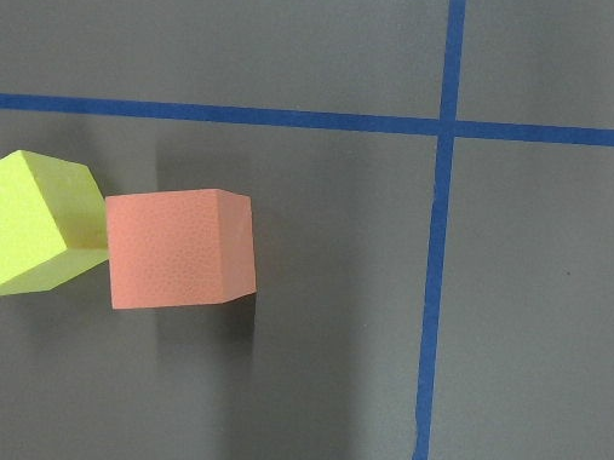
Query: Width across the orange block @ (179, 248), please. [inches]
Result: About 3.2in.
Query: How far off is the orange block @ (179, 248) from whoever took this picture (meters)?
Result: About 0.293m.
